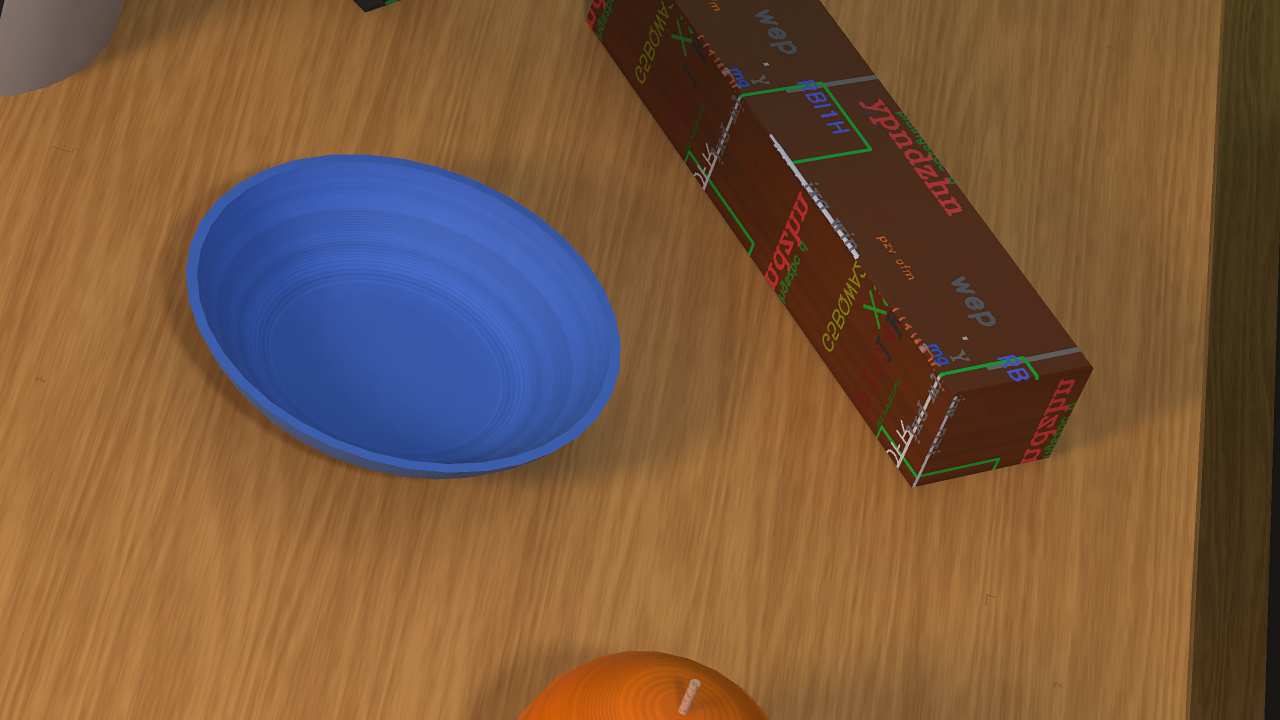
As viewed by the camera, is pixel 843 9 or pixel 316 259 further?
pixel 843 9

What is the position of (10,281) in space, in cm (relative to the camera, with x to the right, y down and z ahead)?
(-16.7, -2.1, 115.0)

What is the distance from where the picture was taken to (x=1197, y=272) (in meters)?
1.29

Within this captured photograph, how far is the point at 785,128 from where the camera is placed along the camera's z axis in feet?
4.02

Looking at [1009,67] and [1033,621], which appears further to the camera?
[1009,67]

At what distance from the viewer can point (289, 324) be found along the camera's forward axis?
1.16 m

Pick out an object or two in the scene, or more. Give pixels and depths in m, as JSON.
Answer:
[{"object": "bowl", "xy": [402, 316], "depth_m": 1.177}]

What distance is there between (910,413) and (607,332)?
0.291 ft

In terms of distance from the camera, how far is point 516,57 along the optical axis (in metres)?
1.27

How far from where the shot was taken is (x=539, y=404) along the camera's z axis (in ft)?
3.80

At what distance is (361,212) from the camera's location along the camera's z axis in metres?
1.19

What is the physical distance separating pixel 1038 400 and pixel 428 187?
178mm

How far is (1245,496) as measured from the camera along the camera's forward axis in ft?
7.49

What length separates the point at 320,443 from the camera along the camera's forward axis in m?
1.10

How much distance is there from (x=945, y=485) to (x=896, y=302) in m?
0.05

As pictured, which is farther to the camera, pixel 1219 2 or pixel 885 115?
pixel 1219 2

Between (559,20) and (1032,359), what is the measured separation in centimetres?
19.8

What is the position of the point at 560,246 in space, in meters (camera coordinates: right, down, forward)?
(-0.022, -0.031, 1.181)
